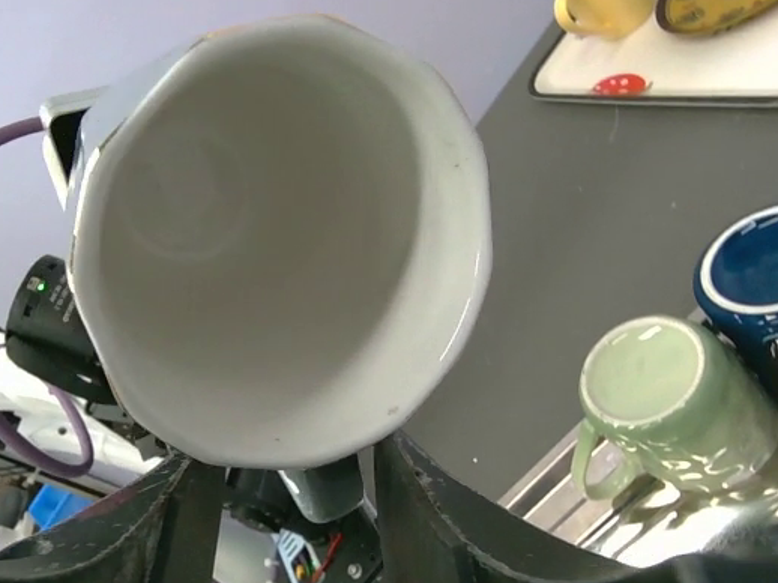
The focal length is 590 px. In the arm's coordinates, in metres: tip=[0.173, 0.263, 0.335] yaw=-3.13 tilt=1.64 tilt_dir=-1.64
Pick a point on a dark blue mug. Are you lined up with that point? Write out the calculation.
Dark blue mug: at (744, 281)
Where the gripper would land if lowered vertically: (300, 435)
Gap right in the image ≈ 0.109 m
Gap up in the image ≈ 0.166 m
Image right, in the arm's axes = (cos(yaw), sin(yaw)) = (cos(-3.13), sin(-3.13)) = (-1.000, -0.012)
Image up, in the arm's axes = (-sin(yaw), cos(yaw)) = (0.012, -1.000)
Move = gap right * image right + gap up * image up = 0.109 * (-1.000, -0.012) + 0.166 * (0.012, -1.000) = (-0.107, -0.167) m
Target = tip + move = (0.173, 0.263) + (-0.107, -0.167) = (0.066, 0.096) m
Distance to move = sqrt((-0.107)^2 + (-0.167)^2) = 0.198 m
Lined up (within 0.02 m)? 0.198 >= 0.02, so no
